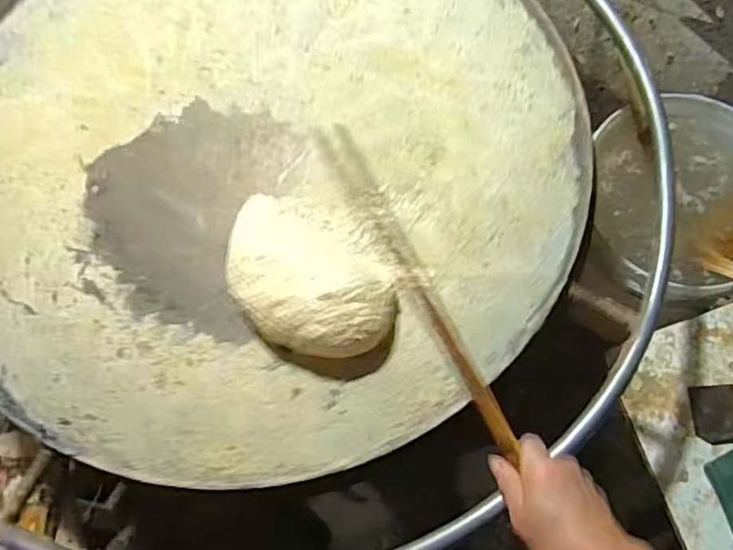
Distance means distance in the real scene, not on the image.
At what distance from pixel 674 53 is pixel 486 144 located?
20.39 inches

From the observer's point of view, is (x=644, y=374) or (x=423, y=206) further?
(x=644, y=374)

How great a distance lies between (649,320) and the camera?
1.745 feet

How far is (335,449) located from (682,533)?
40.3 centimetres

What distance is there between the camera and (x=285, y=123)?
644 mm

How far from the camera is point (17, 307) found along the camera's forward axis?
619mm

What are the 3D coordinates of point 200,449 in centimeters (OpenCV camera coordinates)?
(-13.6, 15.1, 54.3)

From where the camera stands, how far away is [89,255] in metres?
0.625

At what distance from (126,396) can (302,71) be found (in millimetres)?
354

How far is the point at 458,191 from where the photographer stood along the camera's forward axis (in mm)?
591

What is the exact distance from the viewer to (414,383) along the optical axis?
52.8 centimetres

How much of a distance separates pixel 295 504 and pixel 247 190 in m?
0.906

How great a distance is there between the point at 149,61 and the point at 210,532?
1006 mm

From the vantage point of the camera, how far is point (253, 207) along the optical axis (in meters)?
0.591

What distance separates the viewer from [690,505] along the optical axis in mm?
606

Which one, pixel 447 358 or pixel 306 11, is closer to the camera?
pixel 447 358

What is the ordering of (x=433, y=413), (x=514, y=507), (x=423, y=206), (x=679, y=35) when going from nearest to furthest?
(x=514, y=507) → (x=433, y=413) → (x=423, y=206) → (x=679, y=35)

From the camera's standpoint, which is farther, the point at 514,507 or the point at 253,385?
the point at 253,385

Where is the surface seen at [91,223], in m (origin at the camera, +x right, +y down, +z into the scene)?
(-0.247, -0.043, 0.637)

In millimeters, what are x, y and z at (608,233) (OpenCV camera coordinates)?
(318, -54, 763)

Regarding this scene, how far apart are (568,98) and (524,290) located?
8.42 inches

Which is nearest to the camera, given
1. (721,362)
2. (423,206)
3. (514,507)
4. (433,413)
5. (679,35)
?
(514,507)

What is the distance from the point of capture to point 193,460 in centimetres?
53.9
